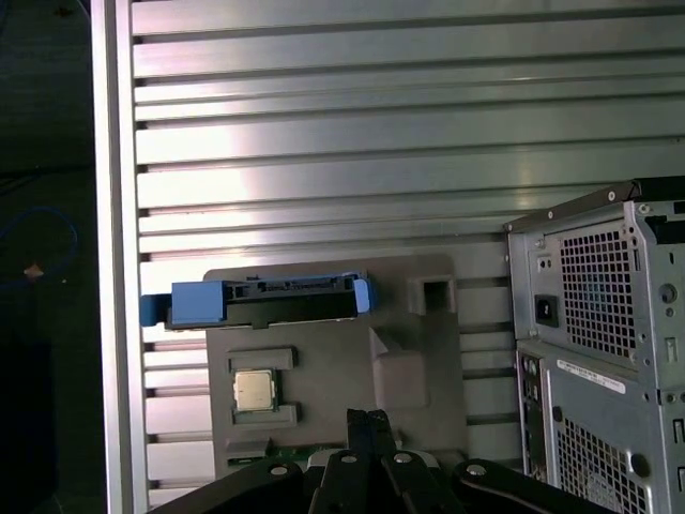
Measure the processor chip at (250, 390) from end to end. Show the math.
Actual size ≈ 3.3 cm
Edge pixels: (233, 390), (274, 390)
Apparent size = 274 - 233 = 41 px
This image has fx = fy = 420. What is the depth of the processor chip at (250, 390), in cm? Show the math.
Distance = focal length × actual size / apparent size = 420 × 3.3 / 41 = 33.8 cm
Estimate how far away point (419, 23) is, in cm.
37.9
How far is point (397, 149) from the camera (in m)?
0.375
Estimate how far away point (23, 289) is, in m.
1.176
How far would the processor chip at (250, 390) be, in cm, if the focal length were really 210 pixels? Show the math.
Distance = focal length × actual size / apparent size = 210 × 3.3 / 41 = 16.9 cm
